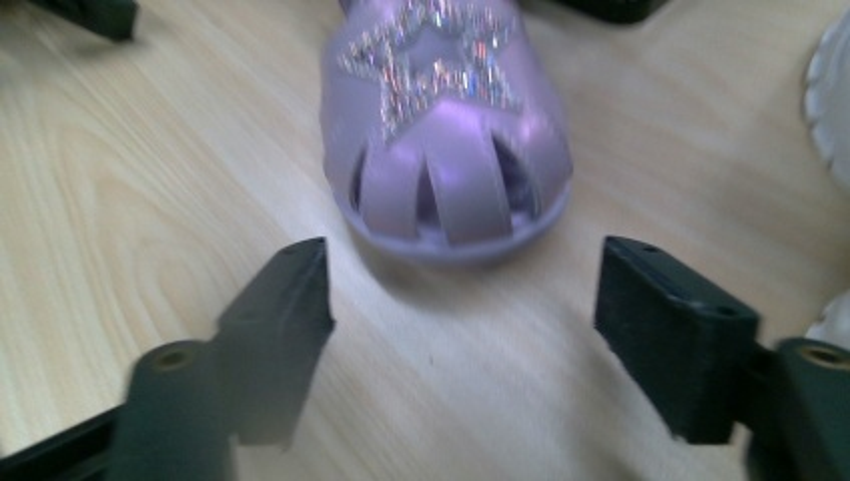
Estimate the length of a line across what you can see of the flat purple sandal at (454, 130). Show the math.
True size ≈ 6.6 cm
Endpoints: (321, 130), (564, 130)
Size in the image = 564 - 321 = 243 px
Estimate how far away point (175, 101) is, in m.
0.182
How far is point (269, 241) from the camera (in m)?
0.140
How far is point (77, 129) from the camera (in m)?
0.178
